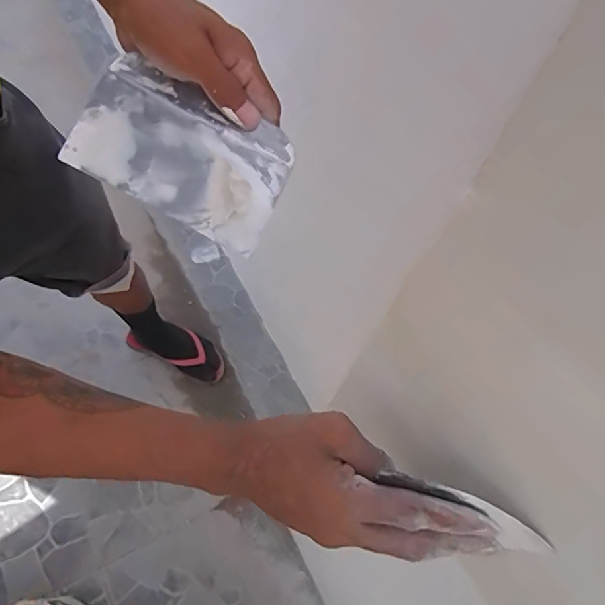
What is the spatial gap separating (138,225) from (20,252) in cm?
71.8

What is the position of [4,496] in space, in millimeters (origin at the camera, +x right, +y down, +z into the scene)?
(-608, 396, 953)

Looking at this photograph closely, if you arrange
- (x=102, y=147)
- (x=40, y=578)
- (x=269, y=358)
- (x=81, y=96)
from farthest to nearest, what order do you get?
(x=81, y=96)
(x=269, y=358)
(x=40, y=578)
(x=102, y=147)

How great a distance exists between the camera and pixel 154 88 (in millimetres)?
332

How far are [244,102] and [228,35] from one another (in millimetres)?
42

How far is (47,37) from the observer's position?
1.457m

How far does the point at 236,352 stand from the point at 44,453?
867 mm

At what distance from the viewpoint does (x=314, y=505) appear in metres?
0.272

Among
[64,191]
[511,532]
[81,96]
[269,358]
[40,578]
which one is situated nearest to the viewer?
[511,532]

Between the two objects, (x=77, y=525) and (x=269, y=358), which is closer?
(x=77, y=525)

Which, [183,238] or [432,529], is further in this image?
[183,238]

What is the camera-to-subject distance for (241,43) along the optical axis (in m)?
0.323

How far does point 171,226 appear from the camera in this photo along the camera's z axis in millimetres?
1255

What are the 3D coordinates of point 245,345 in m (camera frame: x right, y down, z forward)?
(-0.138, 0.105, 1.164)

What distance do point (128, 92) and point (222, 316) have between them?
0.882m

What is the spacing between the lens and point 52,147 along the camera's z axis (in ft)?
1.875

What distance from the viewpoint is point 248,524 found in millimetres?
988

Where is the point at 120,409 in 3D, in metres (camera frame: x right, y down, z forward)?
(-0.118, 0.069, 0.305)

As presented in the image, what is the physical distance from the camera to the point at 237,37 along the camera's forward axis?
32.2 cm

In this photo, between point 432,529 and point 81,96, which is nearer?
point 432,529

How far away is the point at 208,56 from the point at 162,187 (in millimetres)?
89

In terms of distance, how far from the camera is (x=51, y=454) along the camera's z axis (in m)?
0.292

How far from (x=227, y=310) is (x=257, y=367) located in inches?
6.59
